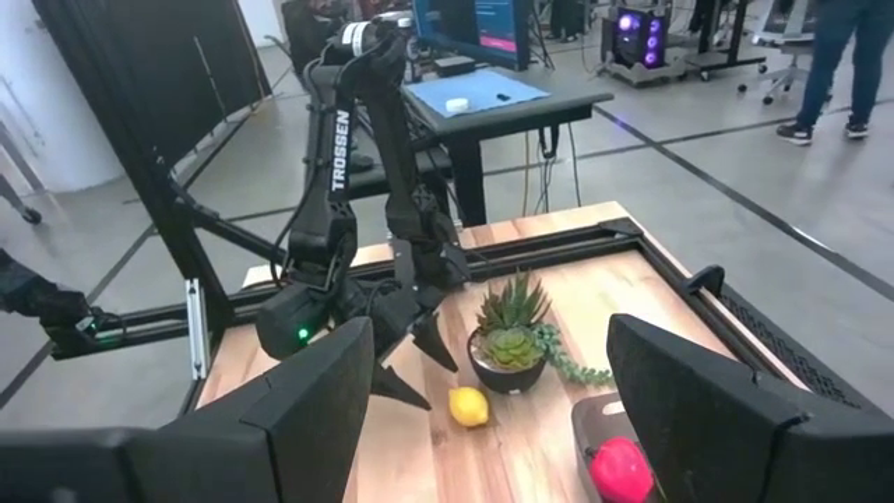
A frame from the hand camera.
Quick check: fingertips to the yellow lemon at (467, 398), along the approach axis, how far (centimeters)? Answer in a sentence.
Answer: Only counting the approach direction, the yellow lemon at (467, 398) is forward of the fingertip plane by 34.4 centimeters.
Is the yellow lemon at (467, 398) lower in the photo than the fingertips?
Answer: Yes.
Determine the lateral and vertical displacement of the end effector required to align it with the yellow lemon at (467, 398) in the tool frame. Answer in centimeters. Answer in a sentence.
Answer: The sideways and vertical offset from the gripper's axis to the yellow lemon at (467, 398) is 1.1 centimeters to the right and 29.0 centimeters down.
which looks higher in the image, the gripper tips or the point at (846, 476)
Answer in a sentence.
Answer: The gripper tips are higher in the image.
